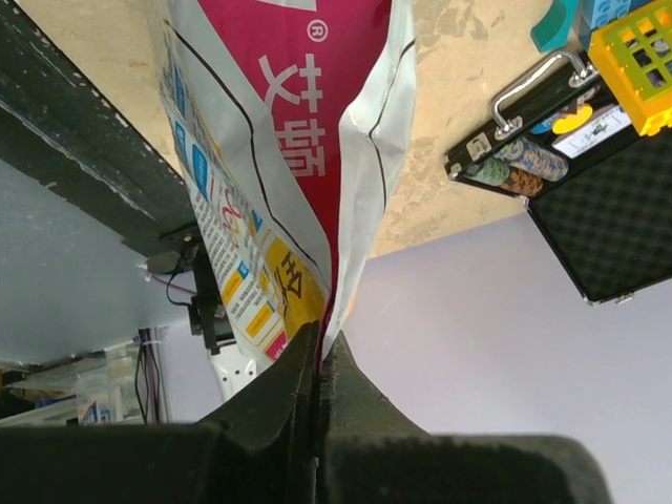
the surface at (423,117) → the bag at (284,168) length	40.2 cm
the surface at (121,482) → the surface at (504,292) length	92.6 cm
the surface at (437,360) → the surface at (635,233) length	40.0 cm
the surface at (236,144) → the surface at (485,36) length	35.8 cm
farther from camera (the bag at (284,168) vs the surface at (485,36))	the surface at (485,36)
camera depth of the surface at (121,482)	3.0 cm
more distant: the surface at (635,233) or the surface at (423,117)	the surface at (635,233)
